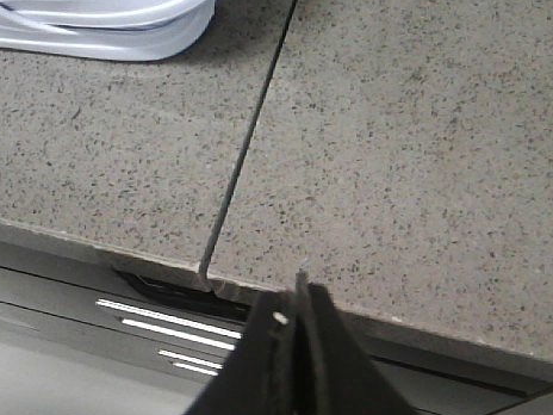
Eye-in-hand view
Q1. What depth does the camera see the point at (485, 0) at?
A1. 14.2 inches.

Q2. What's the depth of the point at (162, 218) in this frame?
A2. 12.2 inches.

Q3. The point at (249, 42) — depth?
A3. 14.1 inches.

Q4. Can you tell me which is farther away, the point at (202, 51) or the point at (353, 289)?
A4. The point at (202, 51).

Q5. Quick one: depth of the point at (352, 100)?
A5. 13.2 inches.

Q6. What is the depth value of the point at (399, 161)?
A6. 12.5 inches.

